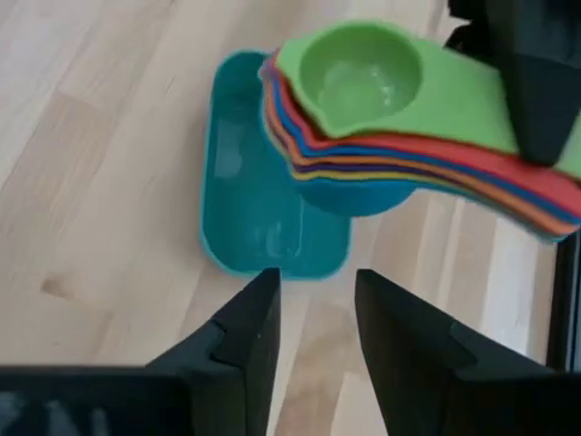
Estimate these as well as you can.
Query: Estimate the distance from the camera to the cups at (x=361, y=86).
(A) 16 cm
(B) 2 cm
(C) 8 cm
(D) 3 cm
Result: A
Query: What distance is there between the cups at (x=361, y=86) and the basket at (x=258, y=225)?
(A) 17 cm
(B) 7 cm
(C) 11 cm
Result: A
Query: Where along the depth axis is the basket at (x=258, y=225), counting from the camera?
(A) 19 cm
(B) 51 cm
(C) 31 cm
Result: C
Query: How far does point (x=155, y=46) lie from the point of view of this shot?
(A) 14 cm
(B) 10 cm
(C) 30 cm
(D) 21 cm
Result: C
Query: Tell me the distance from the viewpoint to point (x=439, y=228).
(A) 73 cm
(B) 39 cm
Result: B
